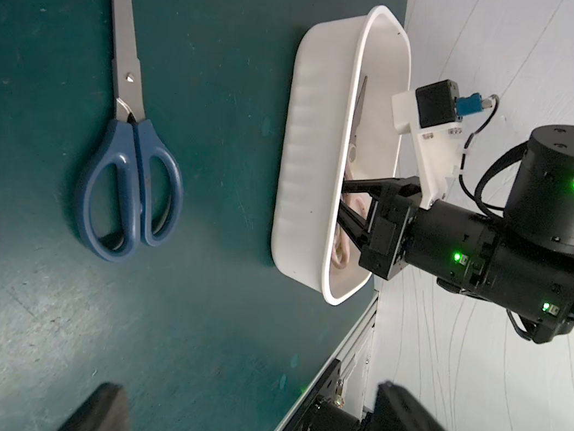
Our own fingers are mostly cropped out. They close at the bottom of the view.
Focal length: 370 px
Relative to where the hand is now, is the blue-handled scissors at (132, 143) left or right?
Aligning the TCP with the blue-handled scissors at (132, 143) requires a shift to the left.
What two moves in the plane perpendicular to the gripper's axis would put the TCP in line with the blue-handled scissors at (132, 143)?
Aligning the claw with the blue-handled scissors at (132, 143) in the gripper's own frame takes 0.062 meters left and 0.025 meters up.
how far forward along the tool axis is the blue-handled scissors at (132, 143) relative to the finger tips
In the pointing direction, the distance still to close between the jaws and the blue-handled scissors at (132, 143) is 0.120 meters.
